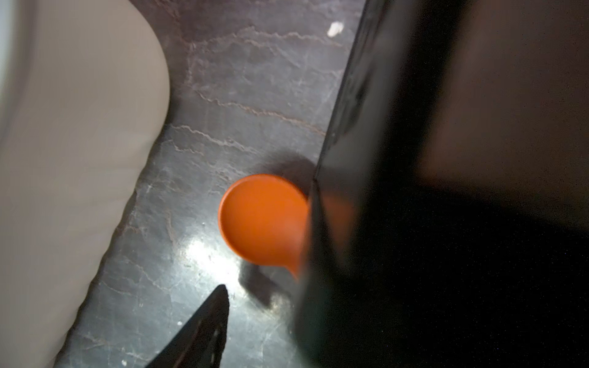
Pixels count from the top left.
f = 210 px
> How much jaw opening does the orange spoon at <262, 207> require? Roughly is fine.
4cm
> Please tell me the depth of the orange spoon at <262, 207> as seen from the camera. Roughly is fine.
9cm
